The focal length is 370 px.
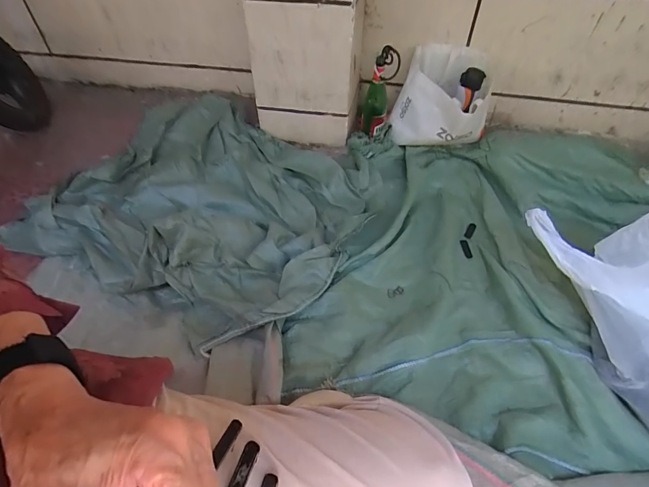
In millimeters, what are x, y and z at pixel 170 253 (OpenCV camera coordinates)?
(-317, 22, 773)

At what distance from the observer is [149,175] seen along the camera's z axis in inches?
38.50

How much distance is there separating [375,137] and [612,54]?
2.489 ft

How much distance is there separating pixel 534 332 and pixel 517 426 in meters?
0.19

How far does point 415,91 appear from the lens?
1.04m

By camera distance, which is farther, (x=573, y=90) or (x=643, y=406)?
(x=573, y=90)

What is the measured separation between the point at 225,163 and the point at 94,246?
390 mm

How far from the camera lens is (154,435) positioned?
177 millimetres

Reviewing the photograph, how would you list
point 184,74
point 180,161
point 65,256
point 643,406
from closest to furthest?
point 643,406 < point 65,256 < point 180,161 < point 184,74

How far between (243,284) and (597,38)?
1253mm

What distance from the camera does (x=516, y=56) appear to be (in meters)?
1.18

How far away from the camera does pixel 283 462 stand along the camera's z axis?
0.872 feet

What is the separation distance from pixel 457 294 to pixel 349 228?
0.28 metres

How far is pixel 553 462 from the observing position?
0.63 metres

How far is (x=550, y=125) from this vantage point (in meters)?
1.26

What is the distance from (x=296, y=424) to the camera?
29.9cm

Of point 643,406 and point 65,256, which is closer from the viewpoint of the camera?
point 643,406

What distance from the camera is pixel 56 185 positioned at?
3.306 ft

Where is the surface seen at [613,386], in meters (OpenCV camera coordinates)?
(0.527, 0.261, 0.683)

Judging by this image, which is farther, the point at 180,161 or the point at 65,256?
the point at 180,161

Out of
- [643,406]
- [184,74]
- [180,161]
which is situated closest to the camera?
[643,406]

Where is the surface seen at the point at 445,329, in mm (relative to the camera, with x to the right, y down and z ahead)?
(252, 179, 777)

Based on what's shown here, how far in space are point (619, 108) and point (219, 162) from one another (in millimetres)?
1265
